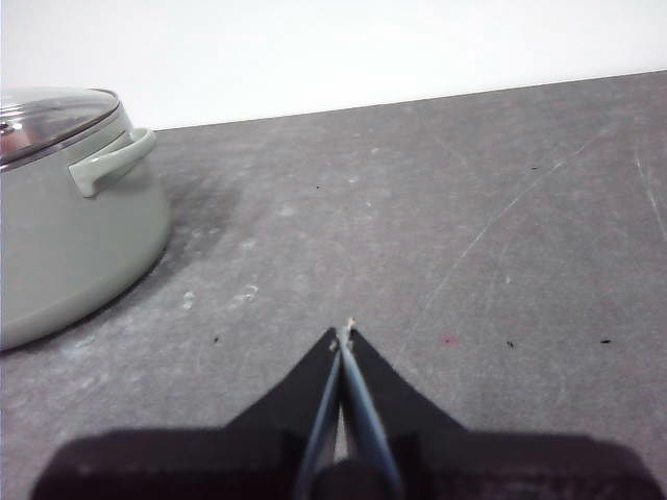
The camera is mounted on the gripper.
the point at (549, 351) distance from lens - 275 millimeters
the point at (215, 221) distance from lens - 489 millimeters
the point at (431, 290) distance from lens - 338 millimeters
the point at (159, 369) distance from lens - 312 millimeters
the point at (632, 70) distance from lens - 674 millimeters
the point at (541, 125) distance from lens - 564 millimeters
